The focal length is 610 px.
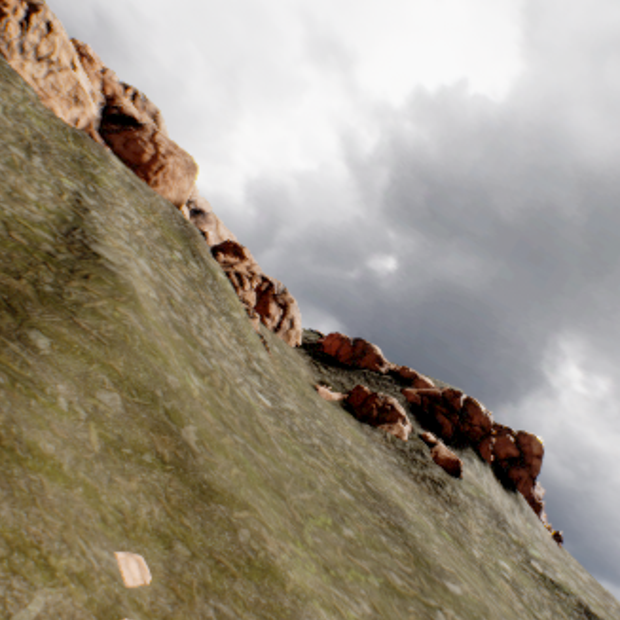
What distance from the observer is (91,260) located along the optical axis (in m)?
28.9

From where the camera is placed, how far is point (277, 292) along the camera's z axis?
62954 millimetres

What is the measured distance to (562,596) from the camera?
137 ft

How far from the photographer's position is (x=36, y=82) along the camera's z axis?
172ft

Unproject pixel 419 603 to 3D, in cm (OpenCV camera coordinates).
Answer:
(464, 1218, 2428)

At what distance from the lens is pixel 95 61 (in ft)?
259

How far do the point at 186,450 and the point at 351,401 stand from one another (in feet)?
112

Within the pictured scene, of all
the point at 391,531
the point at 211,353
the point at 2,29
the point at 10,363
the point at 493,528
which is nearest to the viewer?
the point at 10,363

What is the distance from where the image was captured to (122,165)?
53710 mm

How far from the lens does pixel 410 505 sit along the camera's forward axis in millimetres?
38144

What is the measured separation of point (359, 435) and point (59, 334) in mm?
30226

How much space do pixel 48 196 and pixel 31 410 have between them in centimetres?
1970

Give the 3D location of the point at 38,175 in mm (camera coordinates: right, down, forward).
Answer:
(-13913, -7036, 35287)

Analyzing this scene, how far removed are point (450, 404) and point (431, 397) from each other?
90.7 inches

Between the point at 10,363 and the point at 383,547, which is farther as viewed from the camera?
the point at 383,547

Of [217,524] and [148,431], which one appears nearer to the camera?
[217,524]

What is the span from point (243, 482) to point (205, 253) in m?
30.9

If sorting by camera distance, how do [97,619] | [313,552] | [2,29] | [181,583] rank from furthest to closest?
[2,29]
[313,552]
[181,583]
[97,619]

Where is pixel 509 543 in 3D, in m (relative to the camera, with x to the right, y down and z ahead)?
(15.60, 18.22, 44.74)

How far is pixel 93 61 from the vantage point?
78523 millimetres

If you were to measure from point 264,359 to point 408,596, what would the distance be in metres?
23.5

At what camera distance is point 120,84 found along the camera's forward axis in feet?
260

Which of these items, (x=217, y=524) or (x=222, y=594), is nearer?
(x=222, y=594)
